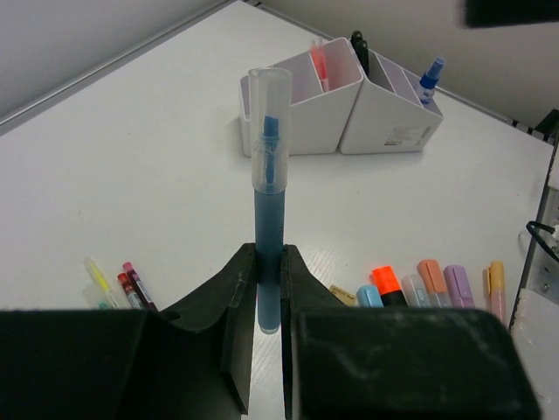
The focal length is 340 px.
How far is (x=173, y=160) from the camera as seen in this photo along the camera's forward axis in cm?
48.1

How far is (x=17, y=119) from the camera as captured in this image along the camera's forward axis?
19.95 inches

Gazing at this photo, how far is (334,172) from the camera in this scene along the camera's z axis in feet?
1.641

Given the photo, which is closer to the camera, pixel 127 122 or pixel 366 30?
pixel 127 122

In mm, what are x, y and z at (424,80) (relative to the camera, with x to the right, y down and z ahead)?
(204, -191, 486)

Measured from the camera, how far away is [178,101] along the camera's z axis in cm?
54.9

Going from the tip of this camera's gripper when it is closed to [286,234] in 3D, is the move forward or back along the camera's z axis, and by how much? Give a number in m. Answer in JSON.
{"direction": "forward", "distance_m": 0.286}

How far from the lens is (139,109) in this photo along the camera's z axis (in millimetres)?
529

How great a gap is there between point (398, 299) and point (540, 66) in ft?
1.782

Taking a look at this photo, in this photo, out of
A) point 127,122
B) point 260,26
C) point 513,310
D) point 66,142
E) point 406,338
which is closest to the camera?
point 406,338

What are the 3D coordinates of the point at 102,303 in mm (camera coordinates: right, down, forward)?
(-192, 95, 362)

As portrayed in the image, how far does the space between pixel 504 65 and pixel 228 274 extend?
75.1 cm

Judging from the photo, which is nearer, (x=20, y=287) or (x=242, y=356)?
(x=242, y=356)

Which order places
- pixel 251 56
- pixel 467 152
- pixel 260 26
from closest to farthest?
pixel 467 152 < pixel 251 56 < pixel 260 26

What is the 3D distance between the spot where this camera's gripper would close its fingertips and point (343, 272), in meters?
0.282

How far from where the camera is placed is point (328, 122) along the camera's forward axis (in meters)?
0.461

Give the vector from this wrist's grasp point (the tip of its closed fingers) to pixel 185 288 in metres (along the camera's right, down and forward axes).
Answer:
(-0.103, 0.067, 0.235)

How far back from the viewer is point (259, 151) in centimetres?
10.7

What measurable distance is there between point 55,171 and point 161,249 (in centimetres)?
19.3

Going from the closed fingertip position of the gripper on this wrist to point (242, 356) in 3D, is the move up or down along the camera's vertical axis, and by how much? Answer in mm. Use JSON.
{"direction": "down", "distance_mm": 24}

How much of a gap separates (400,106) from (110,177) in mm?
398

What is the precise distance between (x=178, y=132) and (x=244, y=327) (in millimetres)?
463

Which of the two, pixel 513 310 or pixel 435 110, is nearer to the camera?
pixel 513 310

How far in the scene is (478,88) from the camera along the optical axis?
0.691 metres

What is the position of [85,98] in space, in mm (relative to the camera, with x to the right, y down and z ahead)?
(-309, -181, 530)

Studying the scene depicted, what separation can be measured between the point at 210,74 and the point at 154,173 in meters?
0.232

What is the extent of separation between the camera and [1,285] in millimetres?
364
